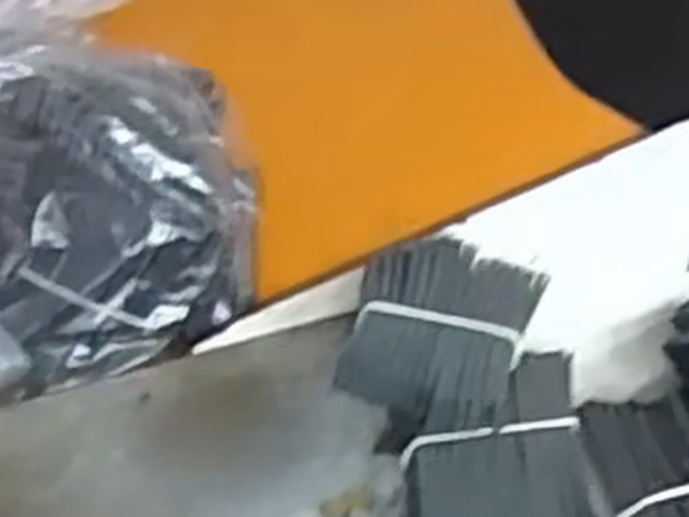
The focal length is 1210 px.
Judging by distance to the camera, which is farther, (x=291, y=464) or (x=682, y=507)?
(x=291, y=464)

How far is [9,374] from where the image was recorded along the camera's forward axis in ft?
1.705

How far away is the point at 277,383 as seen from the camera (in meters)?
0.520

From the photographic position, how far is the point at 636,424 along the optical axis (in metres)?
0.478

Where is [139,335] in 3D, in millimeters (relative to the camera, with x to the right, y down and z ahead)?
(-97, 37, 578)

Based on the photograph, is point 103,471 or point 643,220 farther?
point 643,220

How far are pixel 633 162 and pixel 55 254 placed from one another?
29.3 cm

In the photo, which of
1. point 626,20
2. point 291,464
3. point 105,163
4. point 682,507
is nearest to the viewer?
point 682,507

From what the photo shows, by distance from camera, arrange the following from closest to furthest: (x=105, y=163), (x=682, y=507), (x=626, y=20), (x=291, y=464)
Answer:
(x=682, y=507) < (x=291, y=464) < (x=105, y=163) < (x=626, y=20)

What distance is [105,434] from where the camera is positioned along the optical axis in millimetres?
510

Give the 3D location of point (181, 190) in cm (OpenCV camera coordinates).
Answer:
(-7.7, -3.2, 58.2)

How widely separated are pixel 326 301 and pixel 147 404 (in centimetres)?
9.4

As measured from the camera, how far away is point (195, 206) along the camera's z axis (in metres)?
0.585

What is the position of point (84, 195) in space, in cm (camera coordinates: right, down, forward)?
(-11.8, -2.9, 56.0)

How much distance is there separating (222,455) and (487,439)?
0.362 feet

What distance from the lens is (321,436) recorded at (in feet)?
1.652

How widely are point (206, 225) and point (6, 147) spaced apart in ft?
0.323

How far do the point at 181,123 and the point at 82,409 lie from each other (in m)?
0.173

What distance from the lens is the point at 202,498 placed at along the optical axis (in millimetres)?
485

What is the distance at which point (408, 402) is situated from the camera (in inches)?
18.63

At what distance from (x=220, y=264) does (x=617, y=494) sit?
0.228m

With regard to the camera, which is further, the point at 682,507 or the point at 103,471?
the point at 103,471

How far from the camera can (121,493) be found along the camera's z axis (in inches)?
19.27
